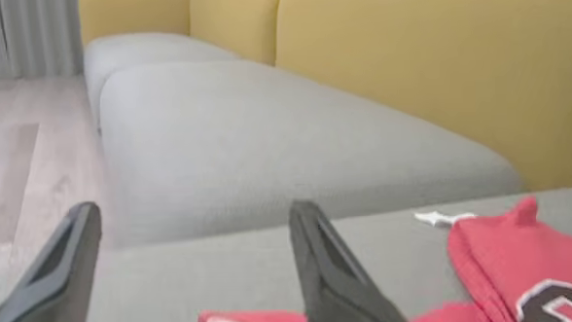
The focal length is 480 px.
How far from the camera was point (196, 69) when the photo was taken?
4.350 ft

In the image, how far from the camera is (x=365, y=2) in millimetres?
1186

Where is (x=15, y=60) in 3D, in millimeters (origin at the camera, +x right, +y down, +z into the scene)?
(-1889, -717, 3089)

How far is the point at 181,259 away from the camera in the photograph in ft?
1.242

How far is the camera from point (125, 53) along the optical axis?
5.893 ft

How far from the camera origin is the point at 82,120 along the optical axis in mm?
2122

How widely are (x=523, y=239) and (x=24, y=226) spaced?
3.777 ft

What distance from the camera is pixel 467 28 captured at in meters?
0.907

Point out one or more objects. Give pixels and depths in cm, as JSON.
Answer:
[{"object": "yellow backrest", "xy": [525, 35], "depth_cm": 80.8}]

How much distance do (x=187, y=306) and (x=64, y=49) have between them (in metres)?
3.398

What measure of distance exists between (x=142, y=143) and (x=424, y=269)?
1.794ft

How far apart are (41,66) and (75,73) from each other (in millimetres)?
242

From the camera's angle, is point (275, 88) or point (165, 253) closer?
point (165, 253)

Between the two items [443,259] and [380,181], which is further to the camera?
[380,181]

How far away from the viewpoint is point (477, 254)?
352 millimetres

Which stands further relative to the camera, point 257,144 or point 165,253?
point 257,144

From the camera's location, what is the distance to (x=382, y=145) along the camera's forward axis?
745 millimetres

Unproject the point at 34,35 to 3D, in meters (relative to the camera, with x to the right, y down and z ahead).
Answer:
(-1.745, -0.890, 3.105)
